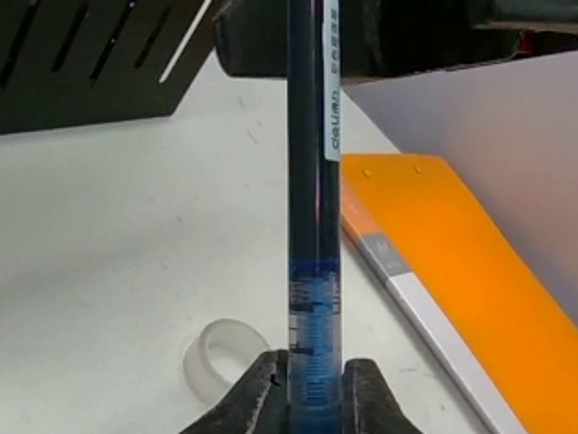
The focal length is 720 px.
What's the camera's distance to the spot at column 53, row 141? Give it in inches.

Maybe 18.5 inches.

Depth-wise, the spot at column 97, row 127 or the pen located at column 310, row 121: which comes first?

That would be the pen located at column 310, row 121.

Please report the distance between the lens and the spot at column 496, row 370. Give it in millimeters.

I'd say 549 millimeters.

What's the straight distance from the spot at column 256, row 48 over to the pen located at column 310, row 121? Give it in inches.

approx 1.6 inches

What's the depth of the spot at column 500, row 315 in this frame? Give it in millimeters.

Around 614 millimeters.

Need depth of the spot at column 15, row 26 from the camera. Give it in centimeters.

I'd say 38.9 centimeters.

